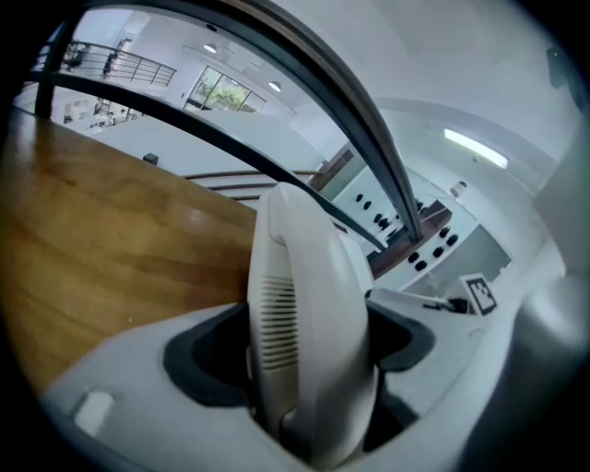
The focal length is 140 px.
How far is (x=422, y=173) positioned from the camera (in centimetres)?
264.1

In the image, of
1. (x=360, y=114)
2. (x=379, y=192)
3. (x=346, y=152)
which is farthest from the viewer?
(x=379, y=192)

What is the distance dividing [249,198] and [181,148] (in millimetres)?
979

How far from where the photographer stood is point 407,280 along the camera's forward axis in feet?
9.170

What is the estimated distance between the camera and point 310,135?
2681mm

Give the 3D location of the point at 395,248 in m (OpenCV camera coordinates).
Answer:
(0.784, 0.113, 1.016)

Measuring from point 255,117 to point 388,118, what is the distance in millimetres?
3208

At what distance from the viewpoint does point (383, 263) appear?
1062 millimetres

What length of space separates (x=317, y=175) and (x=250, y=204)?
102.3cm

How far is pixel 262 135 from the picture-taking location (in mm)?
1442

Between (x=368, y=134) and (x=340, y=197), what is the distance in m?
4.104

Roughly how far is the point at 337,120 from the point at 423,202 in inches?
147.67

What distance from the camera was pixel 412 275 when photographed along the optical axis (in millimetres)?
2740

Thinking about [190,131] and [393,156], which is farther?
[393,156]

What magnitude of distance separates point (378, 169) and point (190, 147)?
1741 mm

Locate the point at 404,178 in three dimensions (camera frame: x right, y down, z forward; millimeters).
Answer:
(391, -212, 429)

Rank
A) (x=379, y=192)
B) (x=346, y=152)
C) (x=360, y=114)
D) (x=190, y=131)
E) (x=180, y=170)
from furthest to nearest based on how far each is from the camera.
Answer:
(x=379, y=192) > (x=346, y=152) > (x=180, y=170) > (x=360, y=114) > (x=190, y=131)

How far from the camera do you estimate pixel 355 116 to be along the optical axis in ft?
0.884

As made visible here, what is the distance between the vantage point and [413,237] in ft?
2.949

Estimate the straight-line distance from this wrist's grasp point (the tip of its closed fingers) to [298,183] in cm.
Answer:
32.6

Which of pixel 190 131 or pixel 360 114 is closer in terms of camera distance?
pixel 190 131

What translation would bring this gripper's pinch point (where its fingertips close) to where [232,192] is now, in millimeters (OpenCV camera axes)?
(-832, -578, 1461)

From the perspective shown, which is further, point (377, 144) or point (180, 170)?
point (180, 170)

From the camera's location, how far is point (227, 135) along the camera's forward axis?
9.21 inches

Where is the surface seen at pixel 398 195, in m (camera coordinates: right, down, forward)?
(0.418, -0.165, 0.507)

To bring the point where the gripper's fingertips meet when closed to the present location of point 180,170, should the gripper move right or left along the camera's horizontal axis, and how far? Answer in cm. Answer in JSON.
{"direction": "left", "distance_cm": 131.5}
